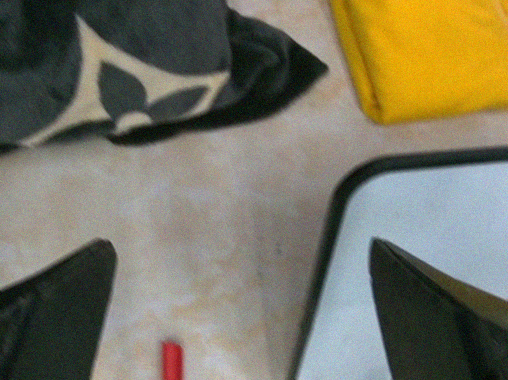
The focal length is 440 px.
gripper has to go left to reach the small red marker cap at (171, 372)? yes
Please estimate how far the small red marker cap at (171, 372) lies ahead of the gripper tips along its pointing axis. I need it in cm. 2.1
